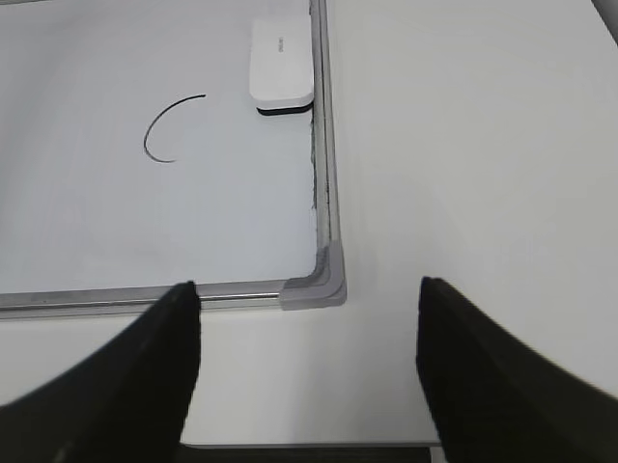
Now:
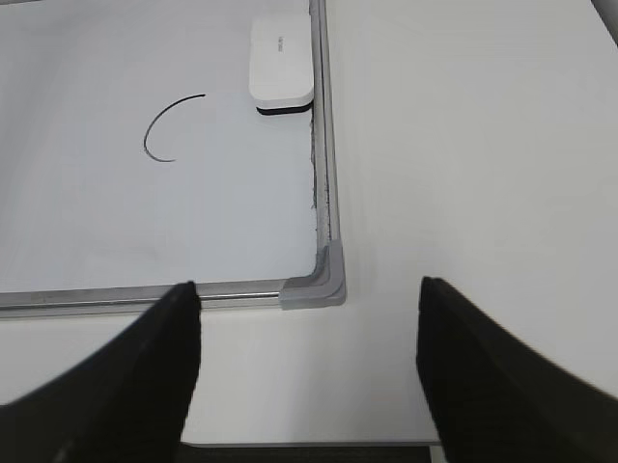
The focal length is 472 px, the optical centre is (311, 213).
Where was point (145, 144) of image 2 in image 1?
[145, 144]
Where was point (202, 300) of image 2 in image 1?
[202, 301]
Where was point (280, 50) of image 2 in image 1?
[280, 51]
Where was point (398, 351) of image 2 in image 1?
[398, 352]
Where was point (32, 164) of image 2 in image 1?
[32, 165]
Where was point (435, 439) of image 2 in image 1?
[436, 440]
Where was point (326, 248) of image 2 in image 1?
[326, 248]
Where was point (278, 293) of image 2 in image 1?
[278, 294]
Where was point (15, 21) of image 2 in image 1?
[16, 22]
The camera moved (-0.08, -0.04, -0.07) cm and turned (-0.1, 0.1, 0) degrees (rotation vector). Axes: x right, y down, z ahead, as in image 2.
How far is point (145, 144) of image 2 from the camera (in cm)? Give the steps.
Match in image 1: (145, 144)
Lens distortion: small
With the camera's turn undone = (145, 144) rotated by (0.1, -0.1, 0) degrees = (144, 143)
Parallax in x = 144 - 145 = -1 px, too small to triangulate
Depth by eye ≈ 44.5 cm
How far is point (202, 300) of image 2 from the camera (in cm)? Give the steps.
Match in image 1: (202, 301)
Lens distortion: small
With the camera's turn undone = (202, 301) rotated by (0.1, -0.1, 0) degrees = (201, 300)
Parallax in x = 201 - 202 = -1 px, too small to triangulate
Depth by eye ≈ 34.1 cm
